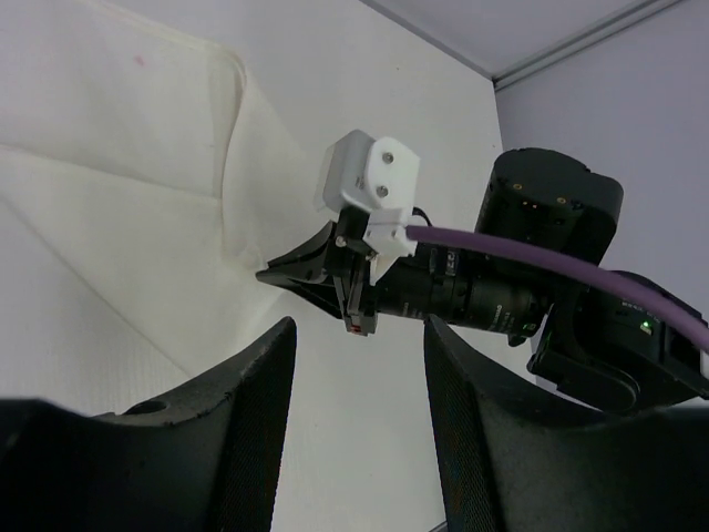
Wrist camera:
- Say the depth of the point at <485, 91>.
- About 81.3 cm
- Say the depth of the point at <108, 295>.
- About 32.6 cm
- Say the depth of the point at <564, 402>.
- About 7.8 cm
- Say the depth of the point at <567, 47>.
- About 78.6 cm
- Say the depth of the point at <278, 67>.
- About 47.5 cm
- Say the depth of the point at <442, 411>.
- About 11.0 cm
